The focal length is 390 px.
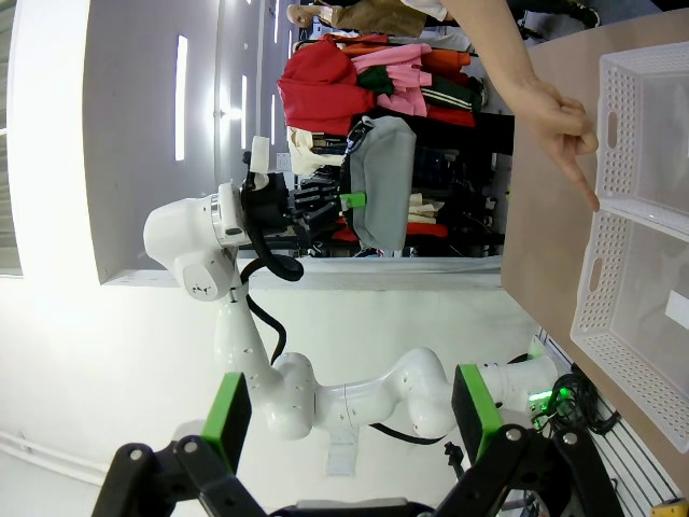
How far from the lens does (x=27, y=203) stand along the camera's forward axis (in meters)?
1.594

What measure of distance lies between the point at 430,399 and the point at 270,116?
6012mm

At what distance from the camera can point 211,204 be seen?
569 millimetres

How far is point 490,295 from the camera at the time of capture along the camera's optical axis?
189.2 centimetres

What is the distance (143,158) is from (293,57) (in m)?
1.329

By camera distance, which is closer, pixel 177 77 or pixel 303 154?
pixel 303 154

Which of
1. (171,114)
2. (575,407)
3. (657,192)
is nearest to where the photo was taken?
(657,192)

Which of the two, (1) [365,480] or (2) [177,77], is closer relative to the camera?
(1) [365,480]

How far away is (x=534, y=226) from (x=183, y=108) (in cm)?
313.4

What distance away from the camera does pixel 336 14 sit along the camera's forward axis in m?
2.689

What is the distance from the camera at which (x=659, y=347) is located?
1.316ft

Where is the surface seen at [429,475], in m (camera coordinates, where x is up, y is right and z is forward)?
(-1.189, 0.453, 1.979)

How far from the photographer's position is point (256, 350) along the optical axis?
2.306 ft

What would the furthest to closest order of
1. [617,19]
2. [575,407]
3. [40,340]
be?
[40,340], [617,19], [575,407]

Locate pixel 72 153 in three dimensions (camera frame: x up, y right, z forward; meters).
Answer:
(0.574, -1.404, 1.572)

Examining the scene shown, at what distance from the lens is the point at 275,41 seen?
5.796 m

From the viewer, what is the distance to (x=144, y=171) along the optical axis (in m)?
2.388

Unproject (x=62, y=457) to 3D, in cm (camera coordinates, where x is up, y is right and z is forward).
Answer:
(-141.3, -212.6, 208.3)

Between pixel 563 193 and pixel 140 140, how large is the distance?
2524 millimetres

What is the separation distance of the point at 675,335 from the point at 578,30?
1.916 metres

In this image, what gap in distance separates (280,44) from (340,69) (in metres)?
5.323

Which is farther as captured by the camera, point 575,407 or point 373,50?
point 373,50

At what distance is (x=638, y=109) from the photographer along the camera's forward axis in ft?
1.369
